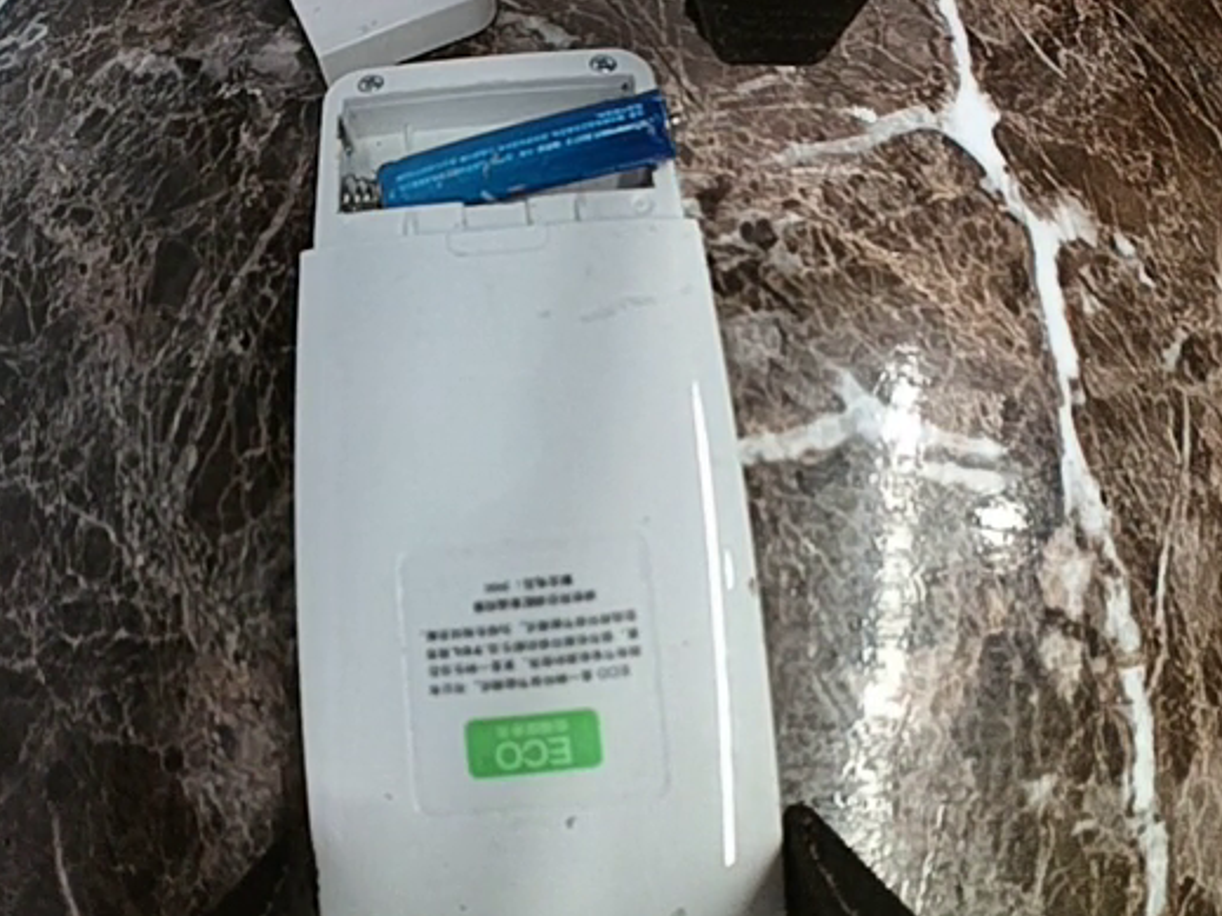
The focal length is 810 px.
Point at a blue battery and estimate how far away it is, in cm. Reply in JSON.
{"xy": [601, 140], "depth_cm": 10.5}
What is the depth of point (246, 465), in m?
0.113
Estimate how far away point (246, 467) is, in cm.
11.3
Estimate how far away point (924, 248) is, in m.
0.123
